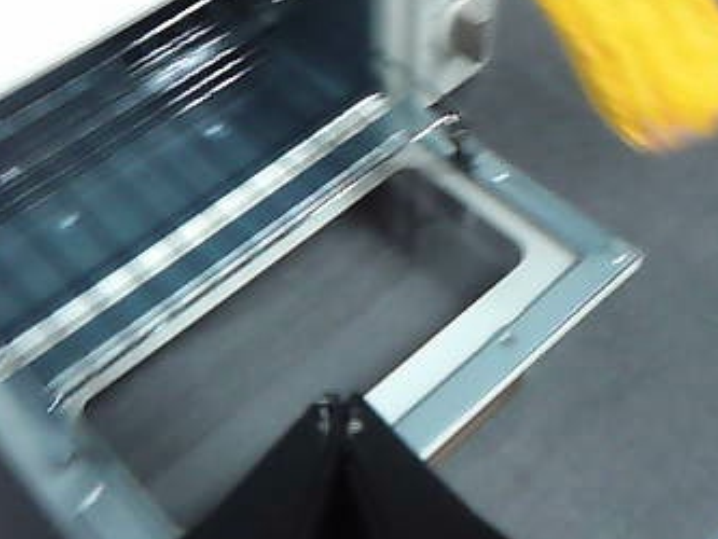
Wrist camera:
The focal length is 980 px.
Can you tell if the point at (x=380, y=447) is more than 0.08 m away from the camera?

Yep.

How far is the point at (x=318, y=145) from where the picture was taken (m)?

Around 0.520 m.

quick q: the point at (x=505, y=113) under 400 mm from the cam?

Nope.

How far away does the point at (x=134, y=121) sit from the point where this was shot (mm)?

Around 556 mm.

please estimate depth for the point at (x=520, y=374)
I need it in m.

Around 0.451 m.

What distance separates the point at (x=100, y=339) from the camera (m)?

Around 0.466 m.

